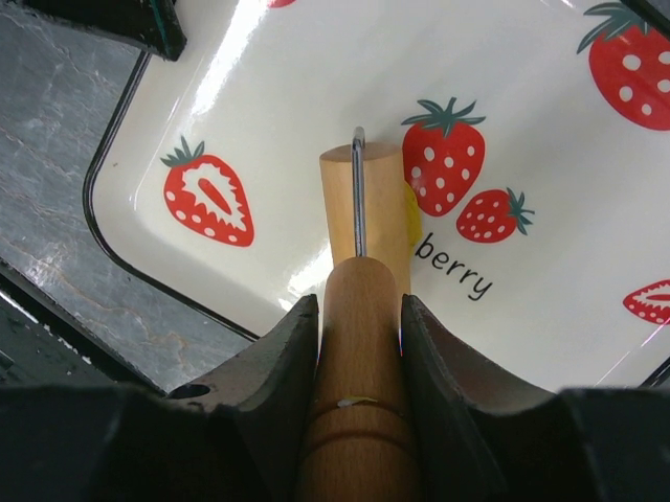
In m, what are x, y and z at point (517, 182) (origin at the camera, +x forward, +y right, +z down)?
(0.250, 0.104, -0.039)

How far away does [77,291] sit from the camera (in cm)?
30.1

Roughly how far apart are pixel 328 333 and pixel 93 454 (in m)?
0.10

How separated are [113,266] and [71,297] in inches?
1.53

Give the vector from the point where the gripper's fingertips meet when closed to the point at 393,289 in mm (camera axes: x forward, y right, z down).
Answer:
(7, 11, -4)

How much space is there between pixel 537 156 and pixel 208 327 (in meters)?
0.23

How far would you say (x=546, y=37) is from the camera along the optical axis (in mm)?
224

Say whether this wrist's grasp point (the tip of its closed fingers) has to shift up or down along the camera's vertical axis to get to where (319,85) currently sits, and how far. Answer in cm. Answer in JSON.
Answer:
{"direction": "up", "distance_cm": 10.6}

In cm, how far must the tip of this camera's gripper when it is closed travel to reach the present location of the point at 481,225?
13.9

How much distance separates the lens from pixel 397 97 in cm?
24.0

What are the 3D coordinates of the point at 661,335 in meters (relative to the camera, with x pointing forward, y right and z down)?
(0.272, 0.208, 0.054)

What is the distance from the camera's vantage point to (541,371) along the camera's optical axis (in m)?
0.29

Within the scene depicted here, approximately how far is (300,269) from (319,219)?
0.113 feet

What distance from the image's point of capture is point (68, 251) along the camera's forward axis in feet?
0.96

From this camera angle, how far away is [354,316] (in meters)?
0.13

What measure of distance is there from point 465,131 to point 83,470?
243 mm

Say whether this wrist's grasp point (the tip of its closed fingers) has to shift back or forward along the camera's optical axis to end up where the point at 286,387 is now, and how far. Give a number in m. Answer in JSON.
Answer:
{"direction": "back", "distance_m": 0.068}

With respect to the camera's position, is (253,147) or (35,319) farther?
(35,319)

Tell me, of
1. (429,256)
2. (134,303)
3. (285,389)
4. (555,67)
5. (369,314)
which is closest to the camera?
(285,389)

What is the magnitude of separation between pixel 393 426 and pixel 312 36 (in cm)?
20.3

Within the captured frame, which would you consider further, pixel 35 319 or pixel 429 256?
pixel 35 319

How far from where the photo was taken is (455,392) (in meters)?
0.07

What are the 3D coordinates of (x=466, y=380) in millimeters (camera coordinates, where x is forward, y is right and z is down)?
(78, 23, 23)

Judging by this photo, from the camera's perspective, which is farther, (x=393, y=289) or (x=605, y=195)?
(x=605, y=195)

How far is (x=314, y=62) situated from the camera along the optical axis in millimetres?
238

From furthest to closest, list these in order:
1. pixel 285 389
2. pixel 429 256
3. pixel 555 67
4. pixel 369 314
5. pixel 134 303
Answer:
pixel 134 303
pixel 429 256
pixel 555 67
pixel 369 314
pixel 285 389

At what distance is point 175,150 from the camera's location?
25.9cm
